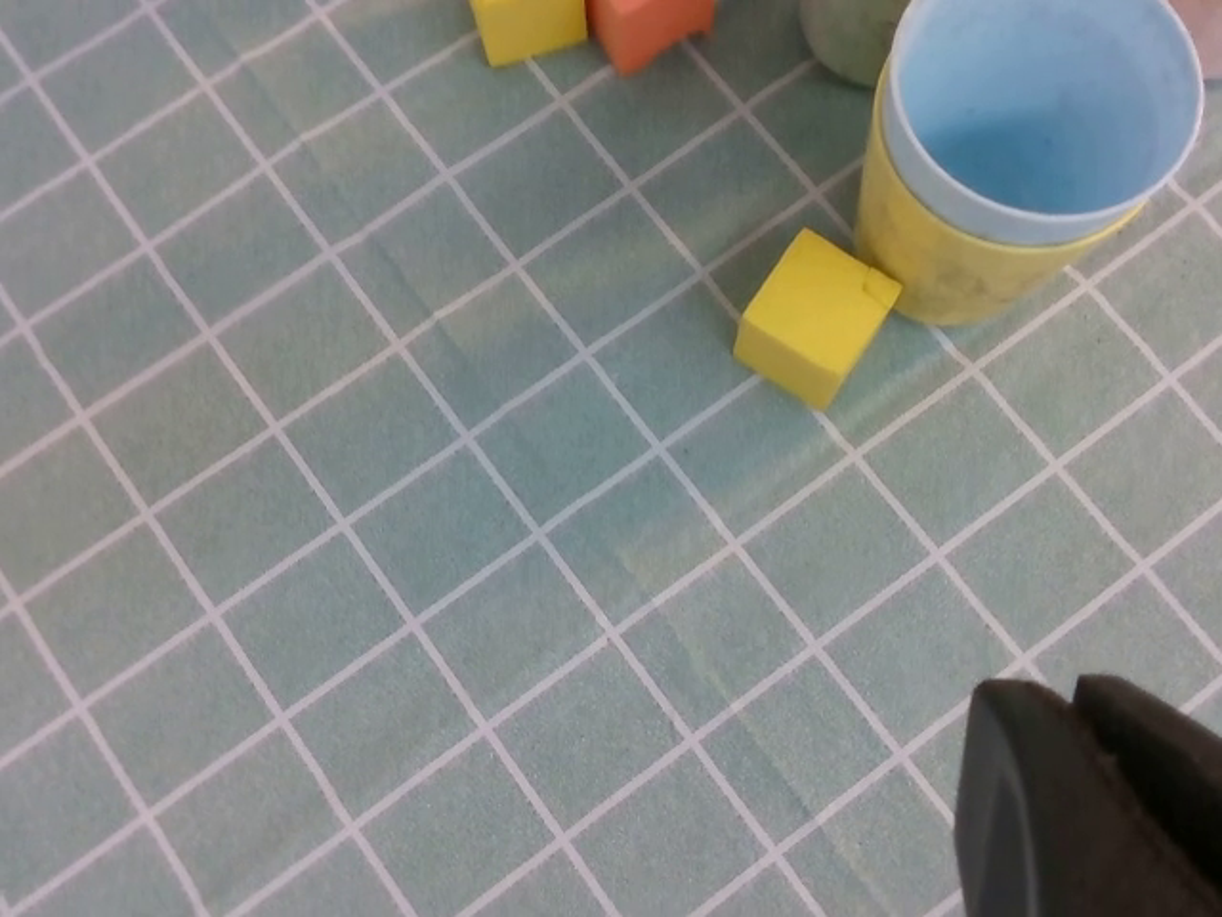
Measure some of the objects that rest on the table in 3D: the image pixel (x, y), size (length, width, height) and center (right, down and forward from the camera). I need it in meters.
- yellow cube: [820, 308]; [0.038, 0.035, 0.035]; [0.062, -0.039, 0.359] m

